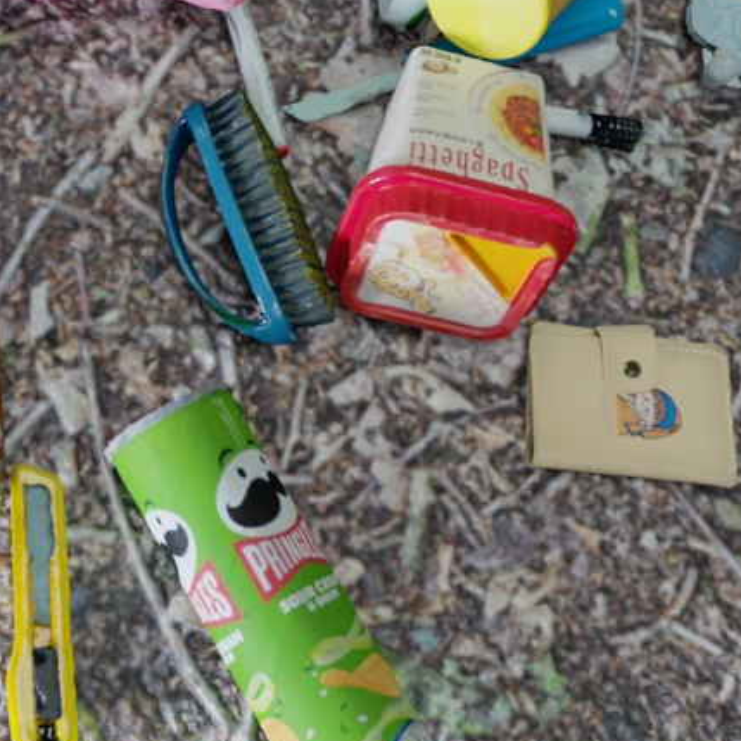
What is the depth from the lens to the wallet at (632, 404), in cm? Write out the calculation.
Edges: (527, 404), (731, 404)
Actual size parallel to the image plane ≈ 11.1 cm
Apparent size = 731 − 527 = 204 px
Focal length ≈ 1580 px
Distance from the camera = focal length × actual size / apparent size = 1580 × 11.1 / 204 = 86.0 cm
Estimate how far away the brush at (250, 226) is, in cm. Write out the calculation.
Edges: (193, 102), (289, 343)
Actual size parallel to the image plane ≈ 13.9 cm
Apparent size = √((289 − 193)² + (343 − 102)²) = 259 px
Distance from the camera = focal length × actual size / apparent size = 1580 × 13.9 / 259 = 84.8 cm
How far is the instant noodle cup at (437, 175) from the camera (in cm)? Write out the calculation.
Edges: (523, 70), (418, 326)
Actual size parallel to the image plane ≈ 14.9 cm
Apparent size = √((523 − 418)² + (326 − 70)²) = 277 px
Distance from the camera = focal length × actual size / apparent size = 1580 × 14.9 / 277 = 85.0 cm
